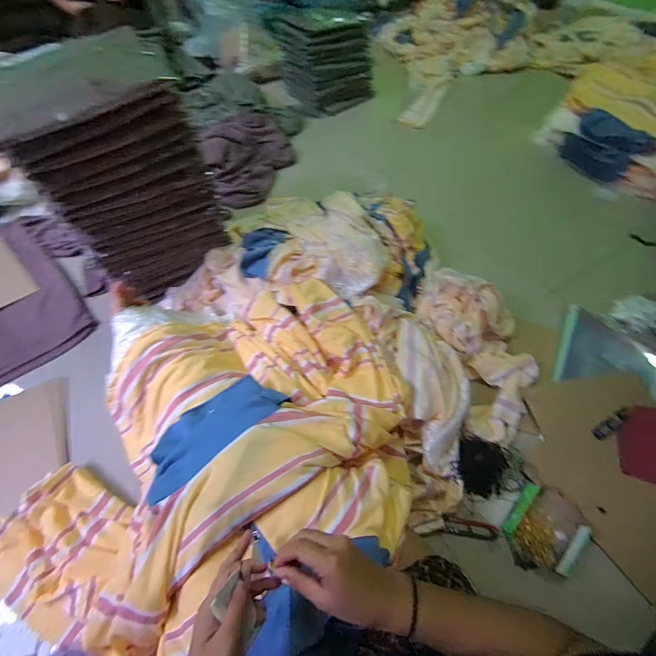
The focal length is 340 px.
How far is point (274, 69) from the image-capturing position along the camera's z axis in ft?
4.73

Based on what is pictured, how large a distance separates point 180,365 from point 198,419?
0.11 m

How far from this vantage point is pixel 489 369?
28.96 inches

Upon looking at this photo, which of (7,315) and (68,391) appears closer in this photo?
(68,391)

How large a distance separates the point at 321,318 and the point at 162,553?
42.7cm

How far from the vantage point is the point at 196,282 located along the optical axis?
83.0 centimetres

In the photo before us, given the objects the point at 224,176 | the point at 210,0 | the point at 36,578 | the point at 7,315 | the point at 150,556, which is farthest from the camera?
the point at 210,0

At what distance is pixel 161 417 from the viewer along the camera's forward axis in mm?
576

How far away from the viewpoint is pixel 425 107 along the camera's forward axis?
1420mm

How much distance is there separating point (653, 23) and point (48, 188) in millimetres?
2792

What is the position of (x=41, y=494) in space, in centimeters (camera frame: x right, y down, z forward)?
(-47.2, 27.5, 56.7)

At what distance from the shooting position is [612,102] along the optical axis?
106.6 cm

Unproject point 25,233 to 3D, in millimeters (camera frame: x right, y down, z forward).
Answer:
(-844, -262, 959)

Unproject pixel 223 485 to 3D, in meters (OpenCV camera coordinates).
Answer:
(-0.143, 0.215, 0.470)

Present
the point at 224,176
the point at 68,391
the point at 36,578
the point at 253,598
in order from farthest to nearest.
the point at 224,176
the point at 68,391
the point at 36,578
the point at 253,598

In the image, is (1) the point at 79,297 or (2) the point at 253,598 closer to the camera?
(2) the point at 253,598

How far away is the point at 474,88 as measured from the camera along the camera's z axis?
1613mm

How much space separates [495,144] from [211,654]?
6.552 ft

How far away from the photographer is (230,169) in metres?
1.07

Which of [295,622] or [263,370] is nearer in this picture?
[295,622]

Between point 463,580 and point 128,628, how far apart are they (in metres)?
0.44

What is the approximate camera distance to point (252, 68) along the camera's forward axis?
1.43m

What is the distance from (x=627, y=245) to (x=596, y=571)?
2.853ft
